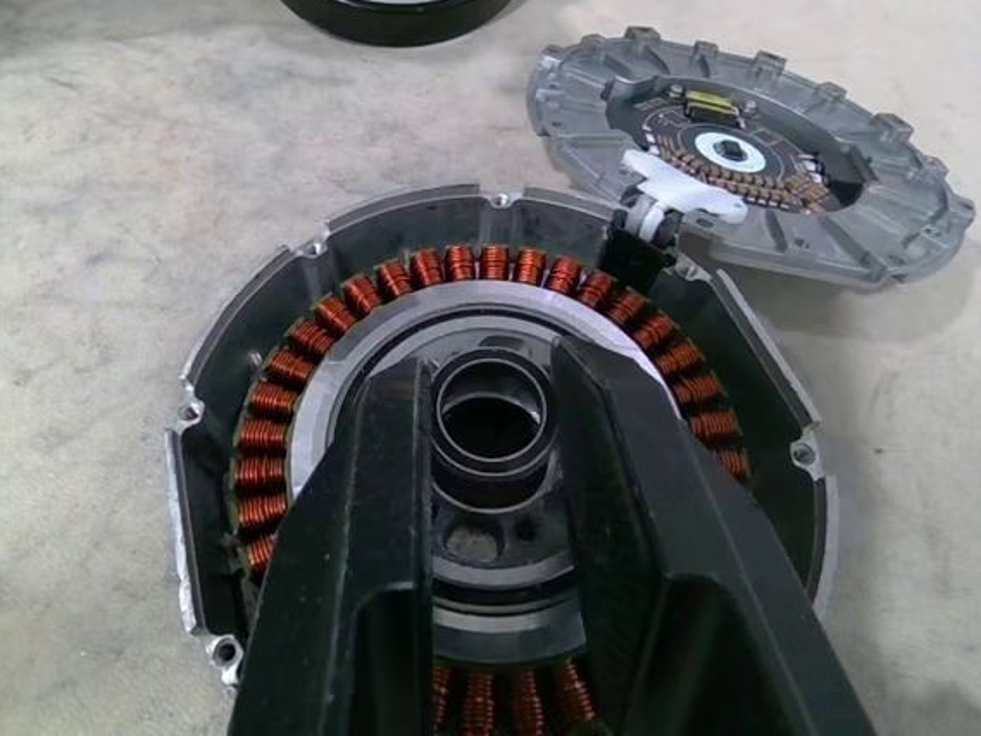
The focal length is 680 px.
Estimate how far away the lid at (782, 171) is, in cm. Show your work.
Physical size ≈ 9.1 cm
Endpoints: (535, 73), (959, 242)
Apparent size = √((959 − 535)² + (242 − 73)²) = 456 px
Distance from the camera = focal length × physical size ÷ apparent size = 680 × 9.1 ÷ 456 = 13.6 cm
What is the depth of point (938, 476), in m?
0.121
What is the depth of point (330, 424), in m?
0.106
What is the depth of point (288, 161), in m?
0.159
